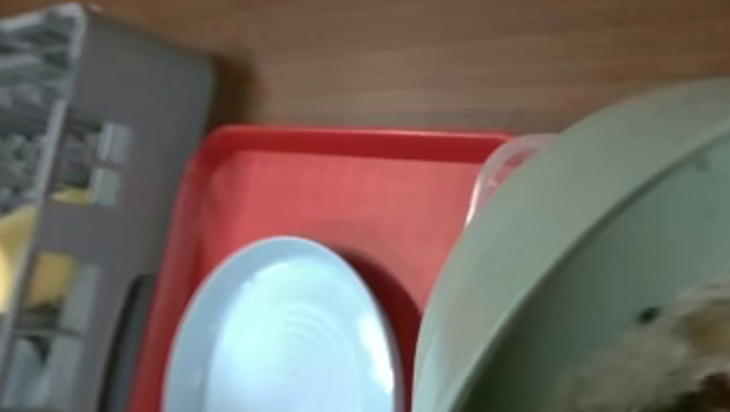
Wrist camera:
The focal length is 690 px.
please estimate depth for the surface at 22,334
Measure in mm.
441 mm.
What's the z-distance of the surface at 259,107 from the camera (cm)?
48.0 cm.
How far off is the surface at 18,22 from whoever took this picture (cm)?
52.8 cm.
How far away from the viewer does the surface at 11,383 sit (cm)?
44.3 cm.
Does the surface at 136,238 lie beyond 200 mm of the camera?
Yes.
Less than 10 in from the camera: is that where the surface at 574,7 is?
No.
